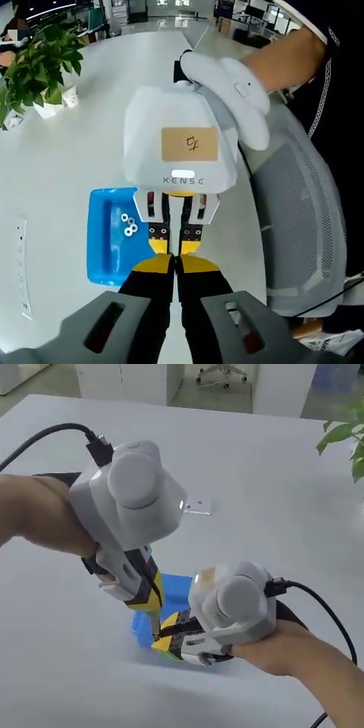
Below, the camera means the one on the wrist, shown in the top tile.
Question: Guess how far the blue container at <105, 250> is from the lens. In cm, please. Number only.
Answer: 25.9

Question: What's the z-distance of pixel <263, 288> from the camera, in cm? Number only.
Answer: 24.5

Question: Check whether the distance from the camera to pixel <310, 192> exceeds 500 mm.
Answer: No.

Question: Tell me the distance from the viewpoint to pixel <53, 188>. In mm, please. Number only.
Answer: 306

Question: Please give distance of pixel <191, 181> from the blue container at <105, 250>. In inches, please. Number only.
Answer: 10.7

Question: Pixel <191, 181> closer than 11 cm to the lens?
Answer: Yes.

